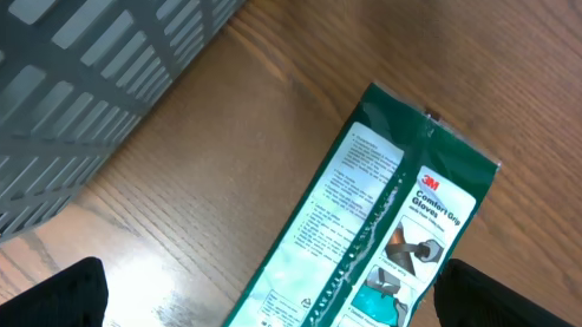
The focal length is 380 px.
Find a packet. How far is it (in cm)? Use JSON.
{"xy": [400, 183], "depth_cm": 33.2}
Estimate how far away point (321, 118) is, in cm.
34.4
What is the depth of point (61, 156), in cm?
20.6
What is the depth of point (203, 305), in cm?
32.4
